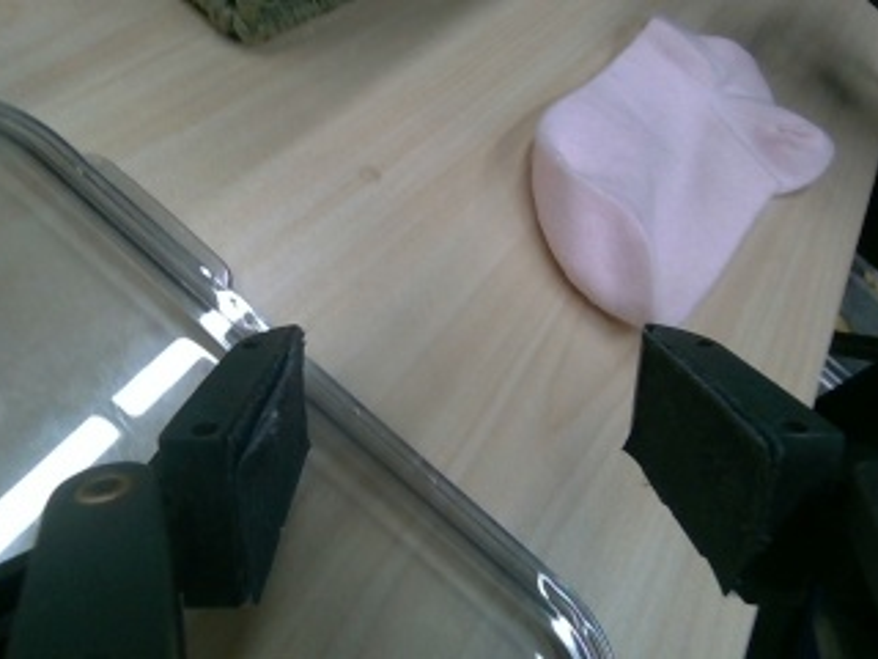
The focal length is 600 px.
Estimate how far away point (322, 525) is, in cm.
11.8
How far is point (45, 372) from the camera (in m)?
0.11
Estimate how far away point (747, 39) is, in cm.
29.0
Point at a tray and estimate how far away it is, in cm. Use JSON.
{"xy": [39, 311], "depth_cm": 11.5}
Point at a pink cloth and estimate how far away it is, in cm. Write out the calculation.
Pixel: (670, 146)
Opposite edges: (577, 91), (740, 242)
Size in the image = sqrt((740 - 577)**2 + (242 - 91)**2) = 222 px
True size ~ 7.9 cm
Depth = focal length * true size / size in the image = 600 * 7.9 / 222 = 21.4 cm
